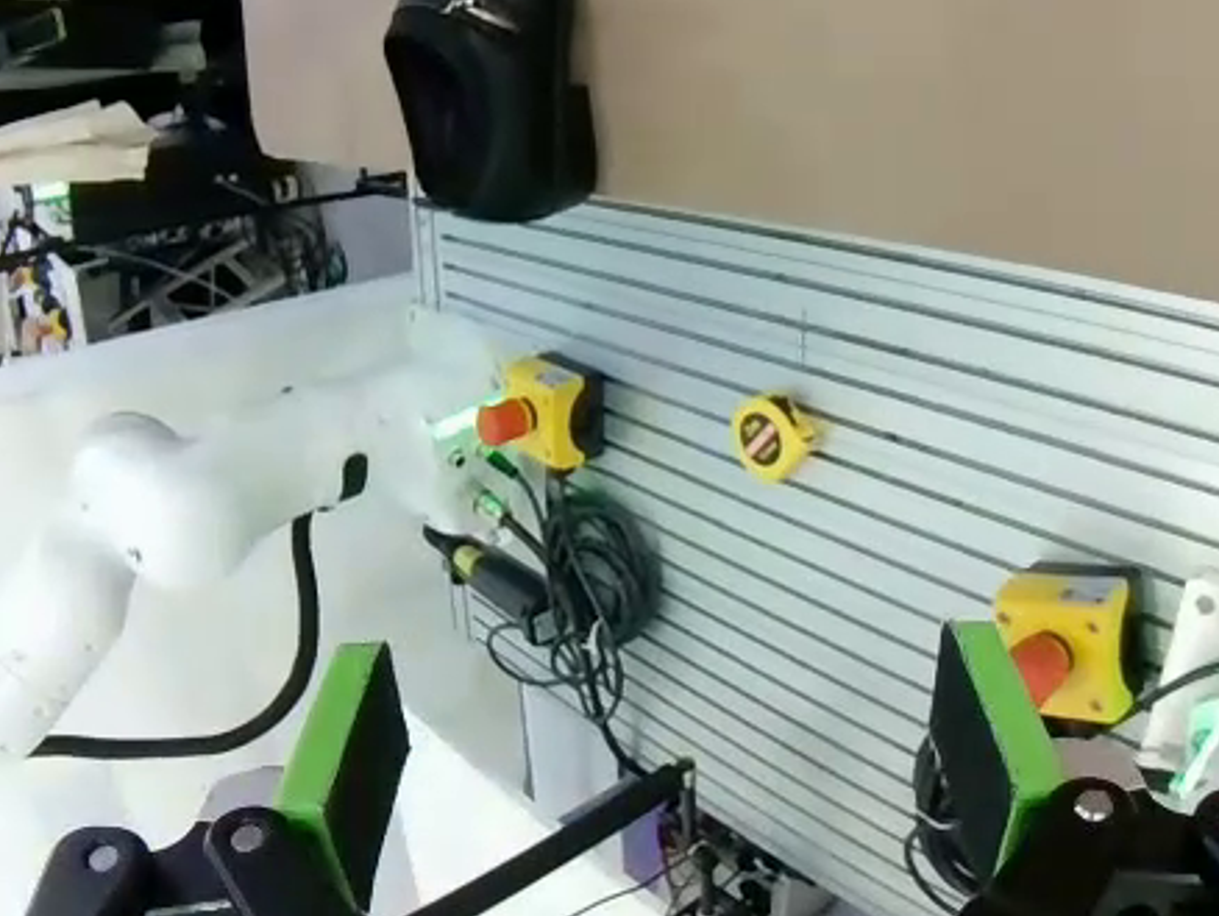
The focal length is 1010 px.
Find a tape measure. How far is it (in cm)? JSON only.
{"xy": [772, 430], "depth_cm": 70.6}
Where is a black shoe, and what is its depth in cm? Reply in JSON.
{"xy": [499, 123], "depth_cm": 54.1}
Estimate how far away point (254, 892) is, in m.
0.09
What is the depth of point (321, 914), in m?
0.08
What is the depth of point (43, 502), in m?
1.64
